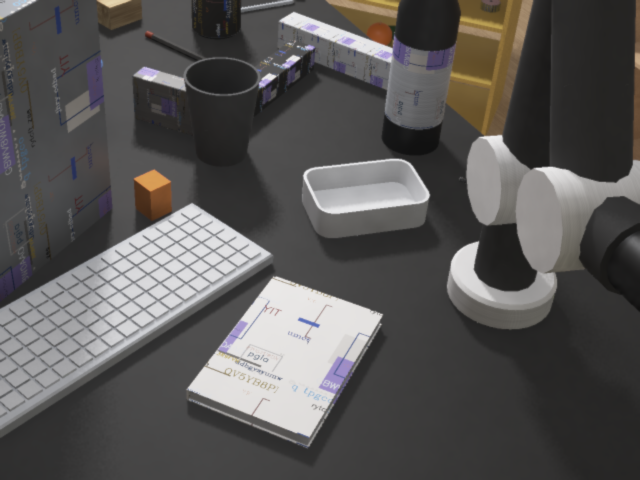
How much distance lies between the spot at pixel (452, 6) and the block at (152, 195), point to point (inches)? Roughly is fine. -> Best guess: 16 inches.
Estimate the real-world distance between the keyboard at (115, 307) and the pencil at (174, 46). In inches, please. Roughly is fine. -> They're about 22 inches apart.
Which of the two, the keyboard at (115, 307) or the pencil at (174, 46), is further from the camera? -> I think the pencil.
If you measured straight from the spot at pixel (372, 63) to the box at (161, 100) with a ruler, what would you get (inches)? Roughly is fine. -> 12 inches or so.
So how far away from us is the box at (161, 100) in this picture (inches)? Roughly is fine. -> Looks like 50 inches.
Using depth, how far is the spot at pixel (56, 435) from the spot at pixel (461, 66) (inches)? Roughly is fine. -> About 80 inches.
what is distance of the block at (152, 195) to the camera
In inches, please. Roughly is fine. -> Approximately 44 inches.
What's the depth of the spot at pixel (232, 226) in this frame (inches)? Roughly is fine. -> Somewhere near 45 inches.
